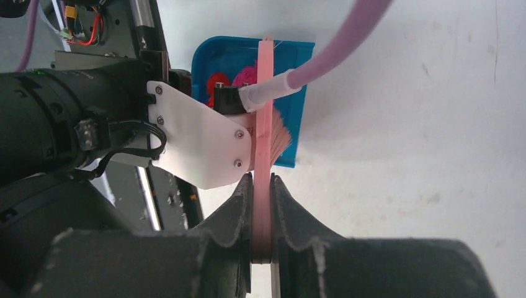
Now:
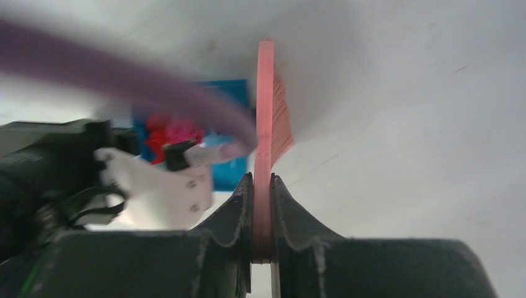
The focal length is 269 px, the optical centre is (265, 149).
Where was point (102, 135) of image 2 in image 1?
moved
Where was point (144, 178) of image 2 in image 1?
moved
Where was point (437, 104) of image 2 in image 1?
out of view
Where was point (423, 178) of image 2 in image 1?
out of view
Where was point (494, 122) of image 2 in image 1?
out of view
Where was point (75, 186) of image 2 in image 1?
moved
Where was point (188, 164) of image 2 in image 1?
moved
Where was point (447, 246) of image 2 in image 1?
on the gripper
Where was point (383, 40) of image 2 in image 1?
out of view
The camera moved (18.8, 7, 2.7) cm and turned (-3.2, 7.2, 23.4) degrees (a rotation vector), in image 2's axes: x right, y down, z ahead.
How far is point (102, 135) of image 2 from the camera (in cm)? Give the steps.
Match in image 1: it moved, so can't triangulate
Estimated depth ≈ 18.2 cm
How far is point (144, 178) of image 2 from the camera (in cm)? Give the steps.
Match in image 1: it moved, so can't triangulate
Estimated depth ≈ 17.5 cm
